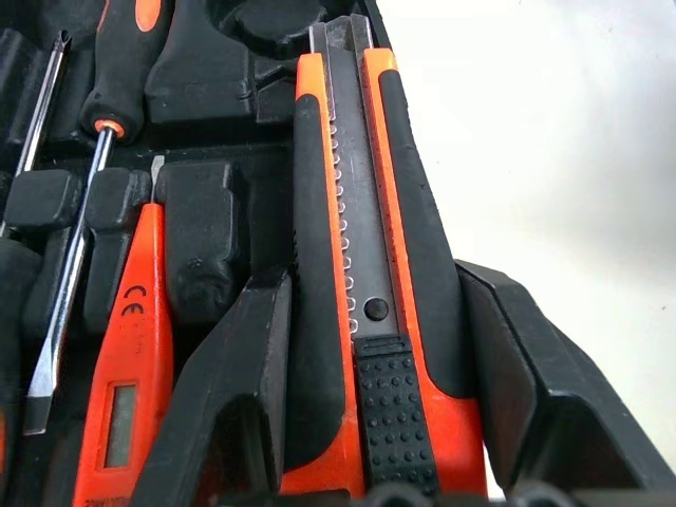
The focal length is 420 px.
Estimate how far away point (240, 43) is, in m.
0.141
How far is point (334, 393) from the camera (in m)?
0.078
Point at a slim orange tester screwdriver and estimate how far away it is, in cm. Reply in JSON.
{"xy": [132, 359], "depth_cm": 9.0}
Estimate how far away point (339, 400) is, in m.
0.078
